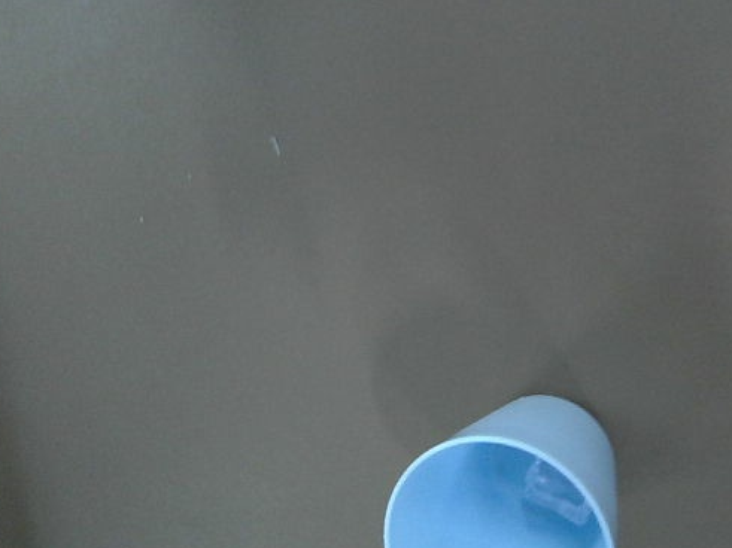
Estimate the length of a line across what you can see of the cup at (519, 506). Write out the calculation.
True span ≈ 7.4 cm
Endpoints: (388, 506), (616, 506)
Apparent span = 616 - 388 = 228 px
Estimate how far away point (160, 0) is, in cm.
34.2
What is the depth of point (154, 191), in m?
0.35
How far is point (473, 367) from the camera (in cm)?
30.2
